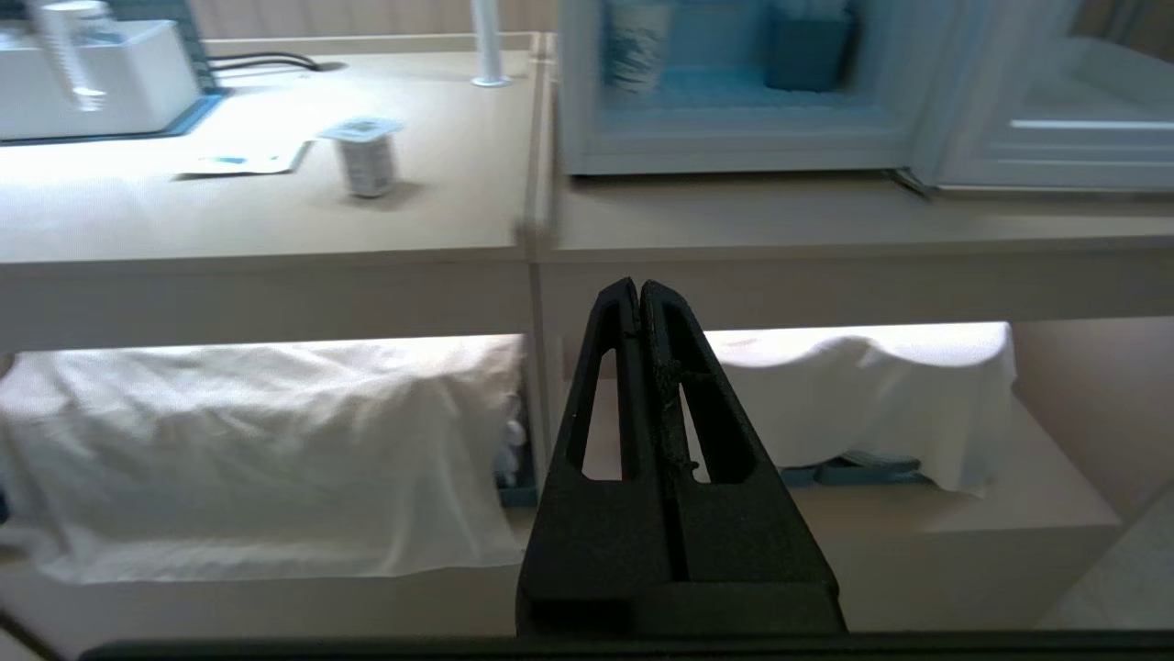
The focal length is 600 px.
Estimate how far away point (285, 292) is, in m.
0.54
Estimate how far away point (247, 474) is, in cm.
83.6
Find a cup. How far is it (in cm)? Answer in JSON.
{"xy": [367, 155], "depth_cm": 57.1}
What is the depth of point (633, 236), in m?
0.54
